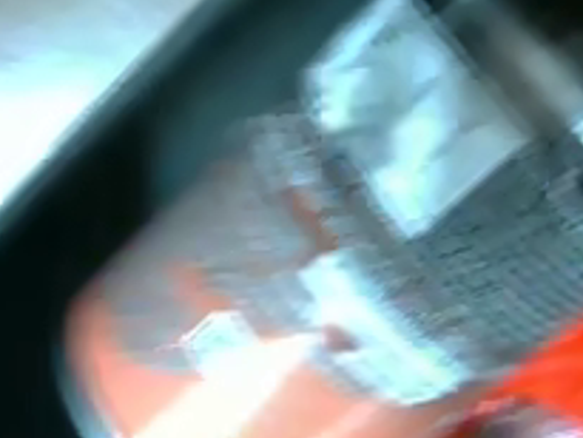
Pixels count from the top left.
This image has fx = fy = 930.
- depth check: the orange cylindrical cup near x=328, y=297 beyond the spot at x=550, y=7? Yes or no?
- No.
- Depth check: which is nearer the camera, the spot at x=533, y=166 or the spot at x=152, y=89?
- The spot at x=533, y=166 is nearer.
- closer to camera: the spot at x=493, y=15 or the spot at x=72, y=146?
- The spot at x=493, y=15 is the nearer one.
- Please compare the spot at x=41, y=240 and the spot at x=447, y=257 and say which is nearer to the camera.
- The spot at x=447, y=257 is closer.
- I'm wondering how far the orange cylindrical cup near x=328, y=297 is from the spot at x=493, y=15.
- ~0.052 meters
